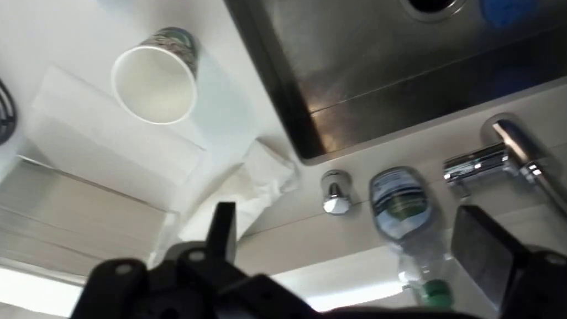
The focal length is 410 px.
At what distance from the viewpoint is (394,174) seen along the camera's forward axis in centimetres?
61.3

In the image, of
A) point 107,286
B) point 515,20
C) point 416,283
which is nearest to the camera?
point 107,286

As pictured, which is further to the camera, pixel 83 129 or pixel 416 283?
pixel 83 129

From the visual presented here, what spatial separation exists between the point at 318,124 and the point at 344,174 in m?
0.14

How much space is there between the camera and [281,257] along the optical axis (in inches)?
25.50

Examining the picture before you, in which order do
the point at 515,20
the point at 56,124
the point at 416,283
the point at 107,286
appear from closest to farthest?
the point at 107,286, the point at 416,283, the point at 56,124, the point at 515,20

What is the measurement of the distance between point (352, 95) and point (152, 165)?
373mm

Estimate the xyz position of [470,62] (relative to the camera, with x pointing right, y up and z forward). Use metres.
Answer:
(0.315, 0.164, 0.708)

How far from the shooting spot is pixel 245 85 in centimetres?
54.2

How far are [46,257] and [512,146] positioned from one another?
0.62 meters

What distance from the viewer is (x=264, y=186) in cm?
59.9

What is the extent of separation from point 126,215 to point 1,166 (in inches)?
8.22

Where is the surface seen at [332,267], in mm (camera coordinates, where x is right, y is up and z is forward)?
(76, -167, 621)

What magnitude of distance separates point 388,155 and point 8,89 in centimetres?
54.9

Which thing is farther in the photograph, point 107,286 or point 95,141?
point 95,141

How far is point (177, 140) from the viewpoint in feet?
1.94

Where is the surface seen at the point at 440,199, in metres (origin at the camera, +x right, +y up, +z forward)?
(0.224, -0.057, 0.589)

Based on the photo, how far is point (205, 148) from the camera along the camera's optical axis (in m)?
0.60

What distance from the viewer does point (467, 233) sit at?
0.15m

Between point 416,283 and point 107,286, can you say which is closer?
point 107,286

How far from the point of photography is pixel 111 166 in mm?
622

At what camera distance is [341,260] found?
2.010 ft

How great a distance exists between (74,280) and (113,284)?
486 mm
